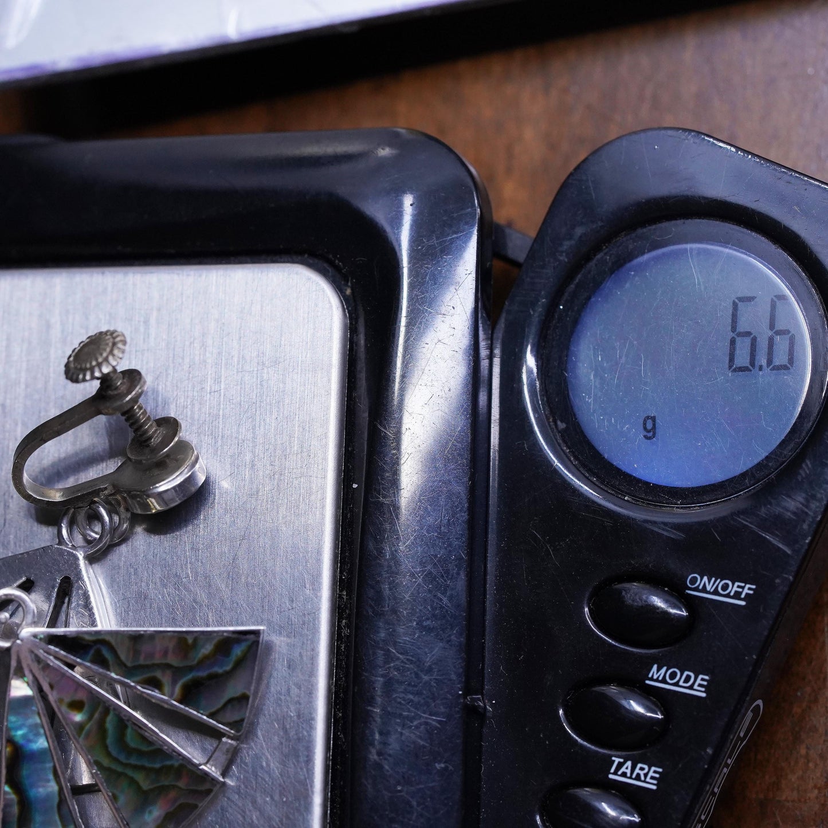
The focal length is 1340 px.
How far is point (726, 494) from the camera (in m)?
0.121
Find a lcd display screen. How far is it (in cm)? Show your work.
Pixel: (689, 364)
Opposite edges: (603, 455), (792, 262)
Size in the image = sqrt((792 - 603)^2 + (455 - 262)^2) = 270 px
Physical size: about 2.5 cm
Depth = focal length * physical size / size in the image = 1340 * 2.5 / 270 = 12.4 cm
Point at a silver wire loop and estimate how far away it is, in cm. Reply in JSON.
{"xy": [102, 533], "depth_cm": 12.8}
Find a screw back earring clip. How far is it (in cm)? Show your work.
Pixel: (146, 451)
Opposite edges: (66, 362), (164, 507)
Size in the image = sqrt((164 - 66)^2 + (507 - 362)^2) = 175 px
Physical size: about 1.7 cm
Depth = focal length * physical size / size in the image = 1340 * 1.7 / 175 = 13.0 cm
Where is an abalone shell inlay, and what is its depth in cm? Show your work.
Pixel: (176, 665)
Opposite edges: (40, 635), (252, 681)
Size in the image = sqrt((252 - 40)^2 + (681 - 635)^2) = 217 px
Physical size: about 2.0 cm
Depth = focal length * physical size / size in the image = 1340 * 2.0 / 217 = 12.4 cm
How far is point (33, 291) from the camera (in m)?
0.140
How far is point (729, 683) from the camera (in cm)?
11.6
